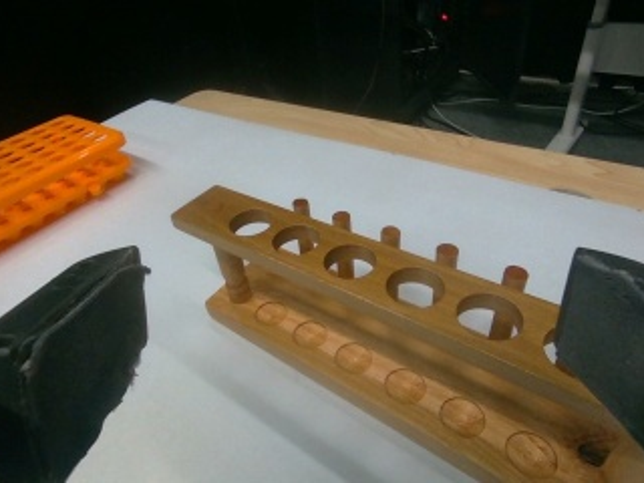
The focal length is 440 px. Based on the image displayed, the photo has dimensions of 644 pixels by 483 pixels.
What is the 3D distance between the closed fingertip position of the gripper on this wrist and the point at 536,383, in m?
0.080

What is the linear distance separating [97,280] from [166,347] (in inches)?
8.61

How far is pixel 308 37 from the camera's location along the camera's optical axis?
155.1 centimetres

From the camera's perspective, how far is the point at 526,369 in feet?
0.466

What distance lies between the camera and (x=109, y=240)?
369mm

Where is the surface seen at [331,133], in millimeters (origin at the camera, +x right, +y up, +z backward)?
(10, 127, -518)

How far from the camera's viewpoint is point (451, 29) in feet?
6.375

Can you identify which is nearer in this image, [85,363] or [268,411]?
[85,363]

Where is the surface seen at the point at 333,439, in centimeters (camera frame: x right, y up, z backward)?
(0.5, -9.8, -21.6)

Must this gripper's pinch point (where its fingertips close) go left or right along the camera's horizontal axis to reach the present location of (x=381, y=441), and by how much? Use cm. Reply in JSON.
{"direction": "right", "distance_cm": 2.4}

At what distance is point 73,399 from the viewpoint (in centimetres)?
6.4

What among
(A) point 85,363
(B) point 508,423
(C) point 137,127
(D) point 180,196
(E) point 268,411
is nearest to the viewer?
(A) point 85,363

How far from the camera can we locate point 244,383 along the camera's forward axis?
0.246 meters

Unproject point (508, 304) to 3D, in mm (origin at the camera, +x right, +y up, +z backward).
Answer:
(69, -24, -165)

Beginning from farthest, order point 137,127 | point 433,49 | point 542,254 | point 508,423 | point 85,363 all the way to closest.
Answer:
point 433,49, point 137,127, point 542,254, point 508,423, point 85,363

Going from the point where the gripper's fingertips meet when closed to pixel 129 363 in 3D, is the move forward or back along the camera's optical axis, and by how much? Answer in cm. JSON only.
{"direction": "back", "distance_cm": 3.3}

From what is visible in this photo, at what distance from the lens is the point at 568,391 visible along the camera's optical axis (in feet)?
0.438

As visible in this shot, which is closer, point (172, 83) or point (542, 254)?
point (542, 254)

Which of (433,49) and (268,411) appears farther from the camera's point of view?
(433,49)

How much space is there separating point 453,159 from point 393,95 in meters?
1.296

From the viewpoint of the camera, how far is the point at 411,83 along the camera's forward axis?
1756 millimetres

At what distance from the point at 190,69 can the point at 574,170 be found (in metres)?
1.385

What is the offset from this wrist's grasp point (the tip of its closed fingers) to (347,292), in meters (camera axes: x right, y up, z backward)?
(0.005, -0.014, -0.063)

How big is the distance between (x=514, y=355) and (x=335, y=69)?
62.55 inches

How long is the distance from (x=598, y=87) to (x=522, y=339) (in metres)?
2.185

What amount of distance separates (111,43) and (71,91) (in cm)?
19.4

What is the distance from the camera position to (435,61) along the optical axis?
73.61 inches
